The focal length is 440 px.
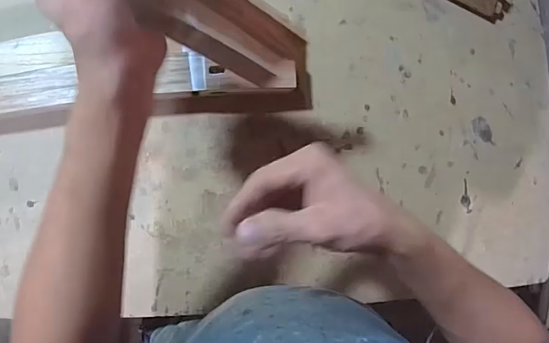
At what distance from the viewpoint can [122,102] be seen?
264 millimetres

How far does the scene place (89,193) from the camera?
0.268 metres

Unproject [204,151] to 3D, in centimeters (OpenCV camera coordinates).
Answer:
(-8.4, -2.4, 51.6)

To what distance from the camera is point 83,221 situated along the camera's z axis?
0.878 ft

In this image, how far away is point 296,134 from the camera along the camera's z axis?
533mm

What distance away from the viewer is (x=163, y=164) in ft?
1.681

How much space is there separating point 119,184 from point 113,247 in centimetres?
5.2

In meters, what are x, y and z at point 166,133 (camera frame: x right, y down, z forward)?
(-0.128, -0.048, 0.510)

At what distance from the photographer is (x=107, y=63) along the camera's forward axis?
0.252 meters

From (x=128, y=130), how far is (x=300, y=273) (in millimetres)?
330

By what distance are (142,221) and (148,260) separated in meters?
0.049

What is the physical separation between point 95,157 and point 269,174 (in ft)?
0.415

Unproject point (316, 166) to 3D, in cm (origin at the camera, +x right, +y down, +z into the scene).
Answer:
(3.1, -0.4, 31.6)

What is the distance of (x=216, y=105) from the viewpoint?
51.4cm

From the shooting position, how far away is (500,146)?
0.573 metres

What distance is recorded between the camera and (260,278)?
530mm
